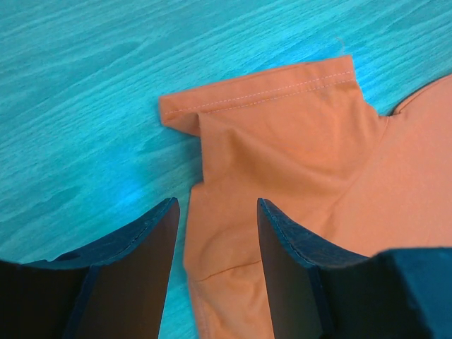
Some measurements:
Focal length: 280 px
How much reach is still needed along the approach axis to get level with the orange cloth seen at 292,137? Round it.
9 cm

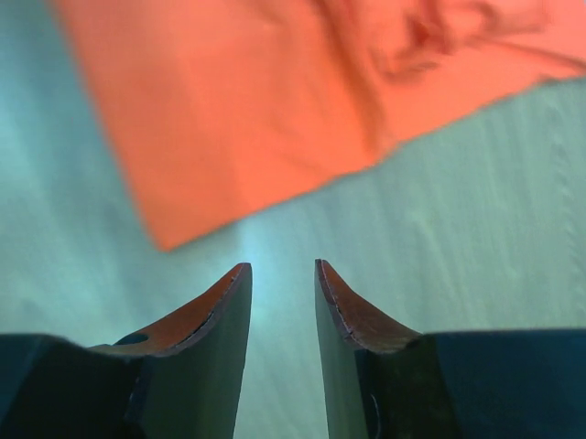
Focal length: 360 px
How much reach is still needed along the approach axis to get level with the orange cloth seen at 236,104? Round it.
13 cm

